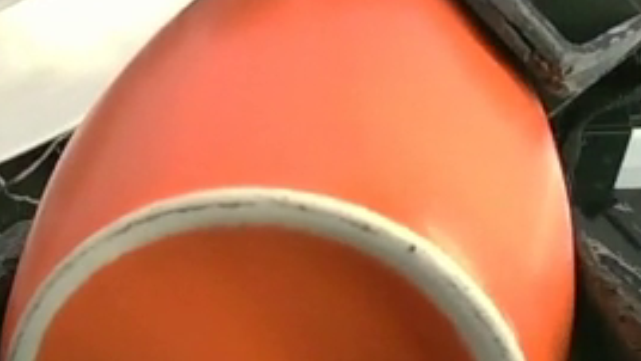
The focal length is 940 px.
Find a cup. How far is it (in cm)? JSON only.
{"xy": [288, 323], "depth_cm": 9.4}
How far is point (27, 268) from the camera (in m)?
0.10
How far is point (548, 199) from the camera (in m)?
0.12
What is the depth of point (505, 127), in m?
0.12
